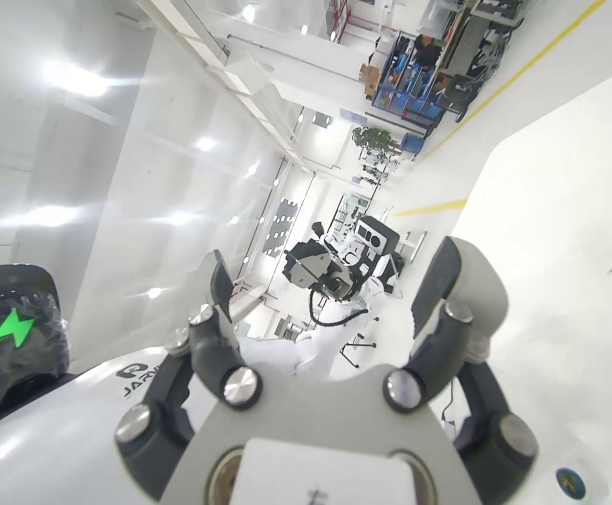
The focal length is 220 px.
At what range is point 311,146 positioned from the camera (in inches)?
327.59

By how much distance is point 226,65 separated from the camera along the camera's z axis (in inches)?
202.67

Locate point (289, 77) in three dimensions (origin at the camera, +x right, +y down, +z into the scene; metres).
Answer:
(-0.908, -4.078, 5.454)

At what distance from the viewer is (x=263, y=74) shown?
549.1 centimetres

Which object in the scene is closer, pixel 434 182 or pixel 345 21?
pixel 434 182

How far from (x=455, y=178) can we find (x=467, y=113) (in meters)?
1.421

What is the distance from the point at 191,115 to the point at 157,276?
13.360 ft

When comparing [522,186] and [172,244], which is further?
[172,244]

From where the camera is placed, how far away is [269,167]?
332.35 inches

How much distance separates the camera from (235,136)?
6.539 meters

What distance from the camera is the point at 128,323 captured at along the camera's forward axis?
503.1 centimetres

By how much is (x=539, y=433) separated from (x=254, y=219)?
8736mm

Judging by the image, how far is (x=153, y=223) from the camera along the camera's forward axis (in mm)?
4984

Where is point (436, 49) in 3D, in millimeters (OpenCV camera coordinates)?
(1757, -2932, 3351)

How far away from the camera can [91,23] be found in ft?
11.339

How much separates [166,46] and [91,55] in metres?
1.383

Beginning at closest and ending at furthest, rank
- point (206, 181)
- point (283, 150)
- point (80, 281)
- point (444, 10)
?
point (444, 10) → point (80, 281) → point (206, 181) → point (283, 150)

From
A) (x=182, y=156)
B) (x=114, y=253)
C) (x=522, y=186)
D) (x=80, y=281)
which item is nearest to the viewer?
(x=522, y=186)

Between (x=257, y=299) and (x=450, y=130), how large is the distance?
784.6cm

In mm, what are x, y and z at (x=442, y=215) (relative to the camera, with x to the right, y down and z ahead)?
(1433, -252, 2575)

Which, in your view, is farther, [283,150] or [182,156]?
[283,150]

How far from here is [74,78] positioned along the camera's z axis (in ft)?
11.311

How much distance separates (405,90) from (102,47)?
18.484 feet
